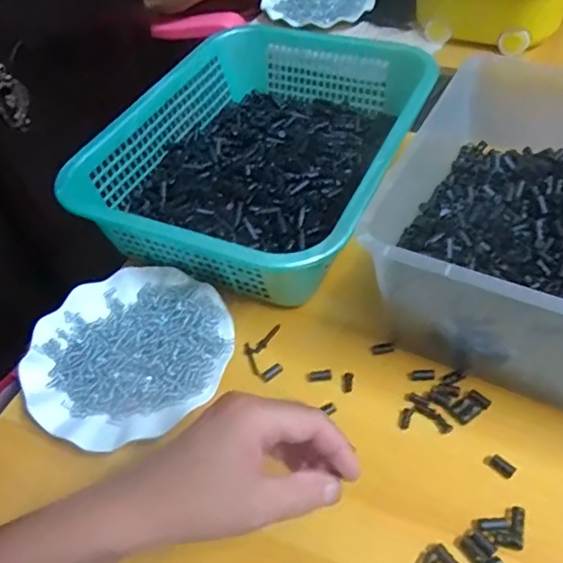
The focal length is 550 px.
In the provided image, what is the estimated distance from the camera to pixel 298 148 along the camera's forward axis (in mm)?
616

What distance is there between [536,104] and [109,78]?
59.7 centimetres

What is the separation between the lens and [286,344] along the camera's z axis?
51.3cm

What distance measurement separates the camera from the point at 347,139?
0.662m

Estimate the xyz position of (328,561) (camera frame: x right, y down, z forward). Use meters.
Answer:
(0.033, 0.198, 0.393)

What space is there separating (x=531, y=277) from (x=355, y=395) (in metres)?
0.187

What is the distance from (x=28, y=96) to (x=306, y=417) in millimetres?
625

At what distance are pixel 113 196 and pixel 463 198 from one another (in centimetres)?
36.5

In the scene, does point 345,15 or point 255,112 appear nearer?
point 255,112

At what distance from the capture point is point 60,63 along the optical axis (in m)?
0.767

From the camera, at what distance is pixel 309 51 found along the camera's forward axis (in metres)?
0.722

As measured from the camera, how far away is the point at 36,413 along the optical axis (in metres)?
0.464

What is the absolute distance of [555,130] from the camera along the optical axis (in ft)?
1.856

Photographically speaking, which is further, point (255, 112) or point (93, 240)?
point (93, 240)

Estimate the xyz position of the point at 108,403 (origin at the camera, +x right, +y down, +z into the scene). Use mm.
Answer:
(-147, 104, 471)

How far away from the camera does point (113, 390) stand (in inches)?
18.79

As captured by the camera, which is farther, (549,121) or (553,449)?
(549,121)

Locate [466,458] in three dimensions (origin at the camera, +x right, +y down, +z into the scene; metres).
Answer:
(0.143, 0.137, 0.429)

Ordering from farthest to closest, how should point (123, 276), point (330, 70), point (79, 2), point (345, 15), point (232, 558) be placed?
point (345, 15), point (79, 2), point (330, 70), point (123, 276), point (232, 558)

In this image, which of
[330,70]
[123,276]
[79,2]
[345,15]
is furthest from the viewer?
[345,15]

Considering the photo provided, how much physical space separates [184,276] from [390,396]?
0.756 ft

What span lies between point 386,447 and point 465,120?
34.7cm

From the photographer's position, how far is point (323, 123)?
0.696 m
